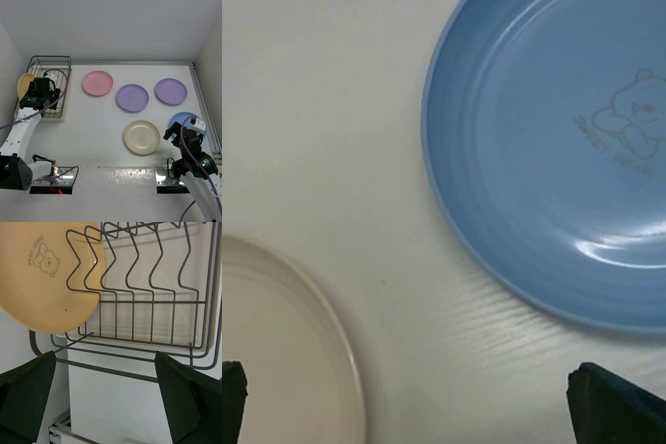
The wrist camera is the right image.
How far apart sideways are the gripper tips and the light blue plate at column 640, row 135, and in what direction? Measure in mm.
Just about 107 mm right.
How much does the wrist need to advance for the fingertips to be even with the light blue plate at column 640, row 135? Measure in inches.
That'd be 5.2 in.
